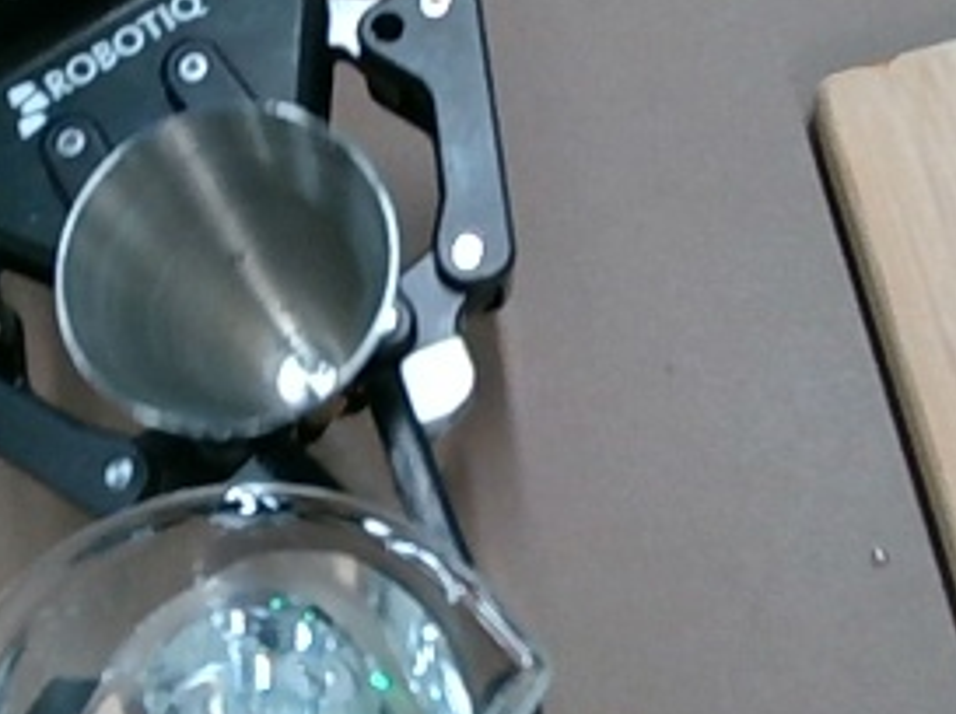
> how wide the jigger at (232,239) is, in millimetres?
Around 47 millimetres across.
> Find the distance between the jigger at (232,239) and the camera. Use millimetres.
Close to 194 millimetres.
